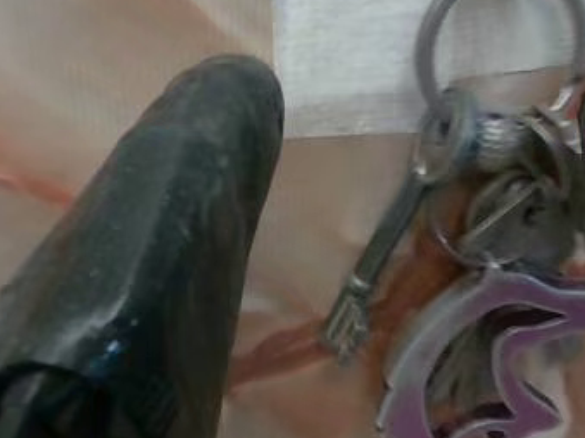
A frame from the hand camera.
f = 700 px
What's the z-distance of the purple charm near (487, 369) from the camera? 149 mm
camera to the surface at (349, 425) distance pls 160 mm
As seen in the photo, which lies farther from the camera: the surface at (352, 7) or the surface at (173, 221)? the surface at (352, 7)
Estimate the true distance between the purple charm near (487, 369) and the surface at (530, 209). 39 mm
